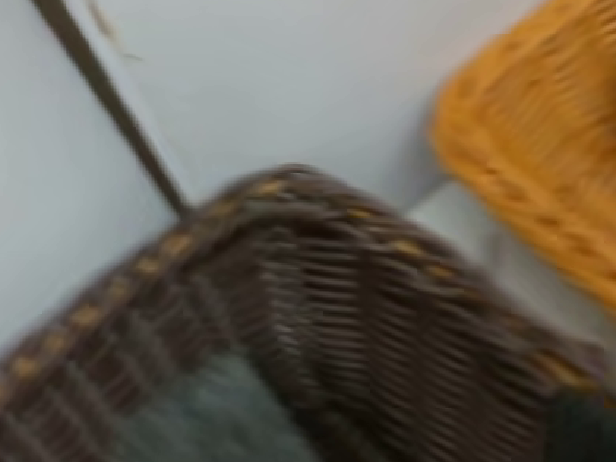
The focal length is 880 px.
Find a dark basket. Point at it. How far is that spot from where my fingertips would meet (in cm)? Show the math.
Where the fingertips would meet: at (261, 420), depth ≈ 12.4 cm
Dark basket: at (420, 383), depth ≈ 27.9 cm
Forward = object depth - fingertip depth = 27.9 - 12.4 = 15.5 cm
Right of the fingertips ≈ 5.4 cm
Down from the fingertips ≈ 2.6 cm
Total distance = √(forward² + right² + down²) = √(15.5² + 5.4² + 2.6²) = 16.6 cm
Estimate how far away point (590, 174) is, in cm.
35.8
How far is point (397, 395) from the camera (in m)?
0.294
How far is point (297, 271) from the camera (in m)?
0.289
